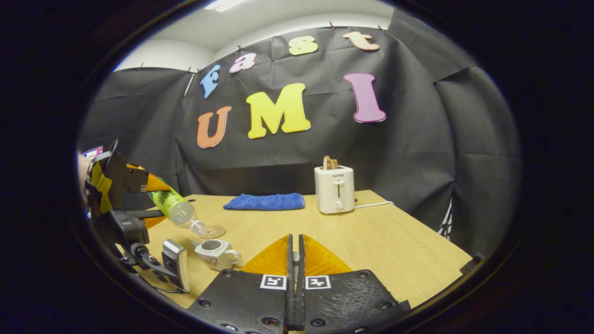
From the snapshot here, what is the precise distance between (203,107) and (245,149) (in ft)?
2.072

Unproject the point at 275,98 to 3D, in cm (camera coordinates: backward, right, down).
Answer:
(-74.0, -13.6, -46.8)

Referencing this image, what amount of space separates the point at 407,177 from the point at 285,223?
1.935 feet

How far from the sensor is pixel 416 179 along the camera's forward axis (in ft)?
1.768

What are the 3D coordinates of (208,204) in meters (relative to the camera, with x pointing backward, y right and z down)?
(-0.644, -0.471, 0.198)

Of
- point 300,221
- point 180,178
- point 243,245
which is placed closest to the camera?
point 243,245

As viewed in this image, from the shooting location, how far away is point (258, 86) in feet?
2.503

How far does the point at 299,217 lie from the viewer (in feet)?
1.576

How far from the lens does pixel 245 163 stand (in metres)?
0.792

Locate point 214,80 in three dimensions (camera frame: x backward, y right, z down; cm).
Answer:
(-86.5, -72.0, -87.8)

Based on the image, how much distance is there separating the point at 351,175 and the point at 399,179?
327 millimetres

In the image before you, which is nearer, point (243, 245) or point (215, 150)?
point (243, 245)

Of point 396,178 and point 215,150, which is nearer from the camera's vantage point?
point 396,178

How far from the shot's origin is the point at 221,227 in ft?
1.292

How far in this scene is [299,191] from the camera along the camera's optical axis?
0.744m

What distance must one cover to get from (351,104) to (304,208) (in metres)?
0.571

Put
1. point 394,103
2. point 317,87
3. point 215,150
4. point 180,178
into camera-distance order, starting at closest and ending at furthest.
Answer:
point 394,103, point 317,87, point 215,150, point 180,178

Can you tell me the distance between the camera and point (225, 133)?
2.737 feet

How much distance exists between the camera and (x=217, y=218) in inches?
18.80

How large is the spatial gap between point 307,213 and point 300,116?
0.525 m

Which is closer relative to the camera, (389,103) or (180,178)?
(389,103)

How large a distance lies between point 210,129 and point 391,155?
43.84 inches

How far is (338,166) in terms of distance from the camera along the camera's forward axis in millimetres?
544
